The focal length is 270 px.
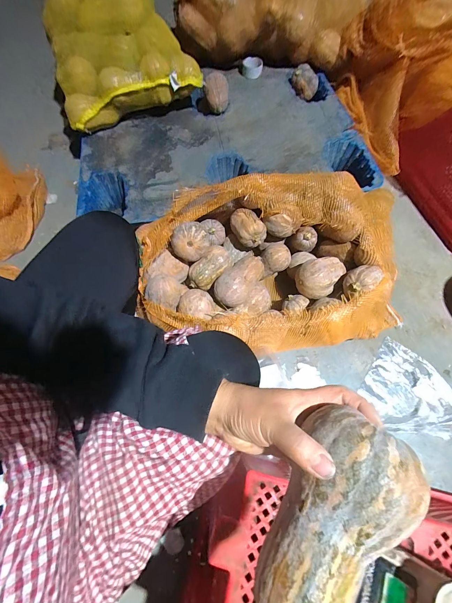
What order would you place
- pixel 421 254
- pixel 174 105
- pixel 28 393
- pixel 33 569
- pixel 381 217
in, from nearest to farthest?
pixel 33 569 → pixel 28 393 → pixel 381 217 → pixel 421 254 → pixel 174 105

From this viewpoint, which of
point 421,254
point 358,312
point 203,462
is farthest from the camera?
point 421,254

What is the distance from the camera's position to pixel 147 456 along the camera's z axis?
0.283 m

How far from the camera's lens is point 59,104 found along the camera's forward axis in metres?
1.098

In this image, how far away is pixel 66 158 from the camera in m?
1.088

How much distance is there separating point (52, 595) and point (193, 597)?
56.3 cm

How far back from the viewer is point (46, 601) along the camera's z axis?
18.3cm

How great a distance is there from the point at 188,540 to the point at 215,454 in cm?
51.7

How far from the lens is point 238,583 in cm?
35.6

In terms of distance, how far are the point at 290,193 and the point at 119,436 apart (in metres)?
0.638

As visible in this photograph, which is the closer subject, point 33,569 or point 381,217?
point 33,569

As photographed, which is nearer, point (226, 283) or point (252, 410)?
point (252, 410)

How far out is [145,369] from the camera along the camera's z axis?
0.841 feet

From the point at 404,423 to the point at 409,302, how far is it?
0.366m

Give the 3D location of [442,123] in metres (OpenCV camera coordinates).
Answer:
(0.593, -0.486, 0.738)

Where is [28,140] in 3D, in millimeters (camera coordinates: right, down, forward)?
(-864, -705, 1181)

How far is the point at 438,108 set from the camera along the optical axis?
70.0 centimetres

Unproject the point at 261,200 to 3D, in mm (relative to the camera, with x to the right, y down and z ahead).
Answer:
(91, -262, 700)

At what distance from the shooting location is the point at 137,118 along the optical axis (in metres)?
0.932

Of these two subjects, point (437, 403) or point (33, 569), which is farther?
point (437, 403)

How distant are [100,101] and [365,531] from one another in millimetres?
1110

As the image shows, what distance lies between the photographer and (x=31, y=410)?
22.6 cm

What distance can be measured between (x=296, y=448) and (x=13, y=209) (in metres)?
1.119
